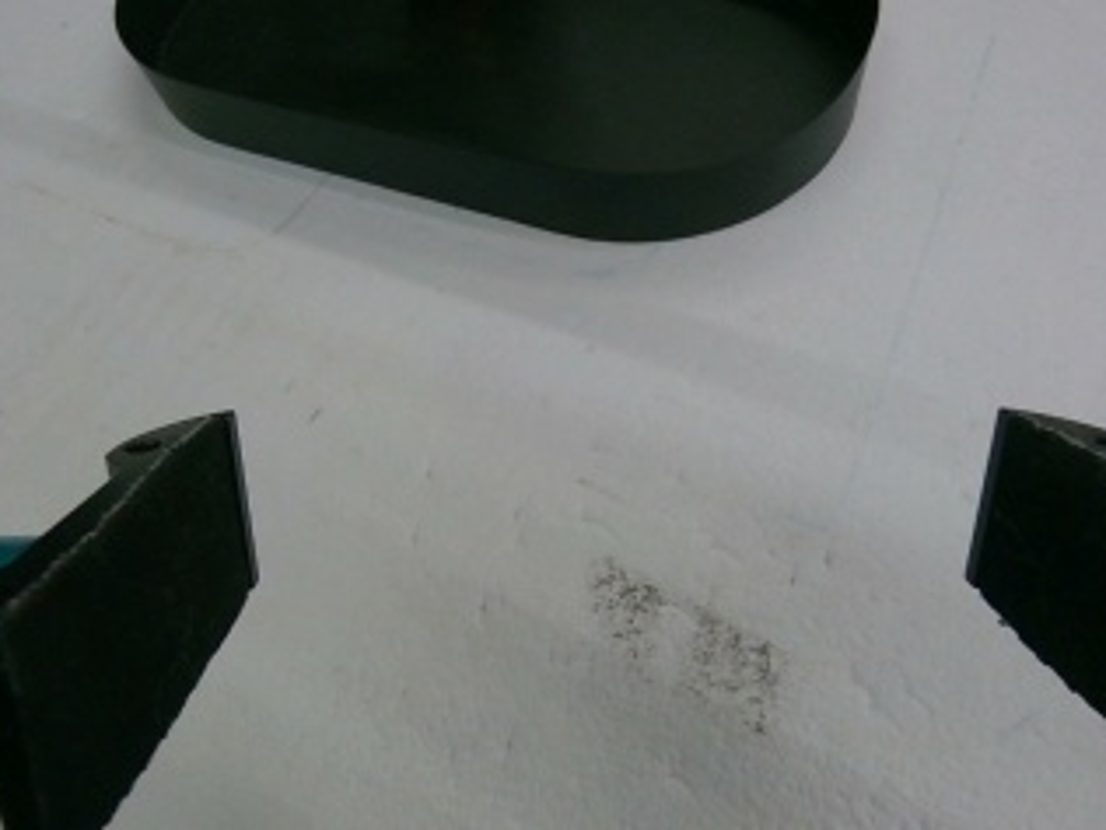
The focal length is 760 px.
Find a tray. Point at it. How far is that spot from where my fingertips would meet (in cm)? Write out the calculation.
Where the fingertips would meet: at (587, 467), depth ≈ 11.2 cm
Tray: at (575, 197), depth ≈ 23.5 cm
Forward = object depth − fingertip depth = 23.5 − 11.2 = 12.3 cm
Right of the fingertips ≈ 0.6 cm
Down from the fingertips ≈ -7.4 cm
Total distance = √(forward² + right² + down²) = √(12.3² + 0.6² + (-7.4)²) = 14.4 cm
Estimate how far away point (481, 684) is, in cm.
18.7
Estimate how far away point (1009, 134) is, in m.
0.250
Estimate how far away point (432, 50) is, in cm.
30.6
